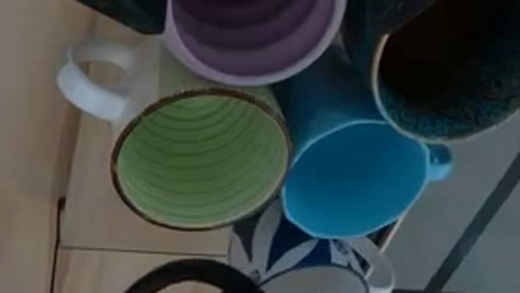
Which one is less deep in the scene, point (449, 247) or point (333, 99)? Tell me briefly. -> Point (333, 99), I think.
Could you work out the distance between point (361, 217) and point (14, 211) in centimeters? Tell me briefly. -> Straight line: 28.2 centimetres.
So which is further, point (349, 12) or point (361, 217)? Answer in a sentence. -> Point (361, 217) is deeper.
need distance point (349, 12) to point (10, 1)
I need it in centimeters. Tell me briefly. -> roughly 22.3 centimetres
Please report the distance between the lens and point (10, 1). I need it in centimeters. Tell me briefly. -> Looks like 38.6 centimetres.
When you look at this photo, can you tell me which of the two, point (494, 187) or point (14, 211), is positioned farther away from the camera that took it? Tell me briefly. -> point (494, 187)
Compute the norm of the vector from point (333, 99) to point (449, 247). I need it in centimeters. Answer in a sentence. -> It comes to 192.1 centimetres.
